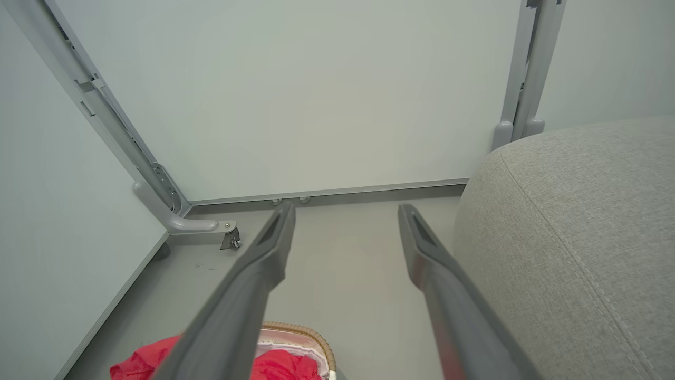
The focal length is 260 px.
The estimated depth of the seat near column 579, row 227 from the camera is 0.234 m.
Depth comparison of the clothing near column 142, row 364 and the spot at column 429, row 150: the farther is the spot at column 429, row 150.
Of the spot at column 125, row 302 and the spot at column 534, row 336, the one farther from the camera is the spot at column 125, row 302.
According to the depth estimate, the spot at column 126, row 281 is 0.627 m from the camera.
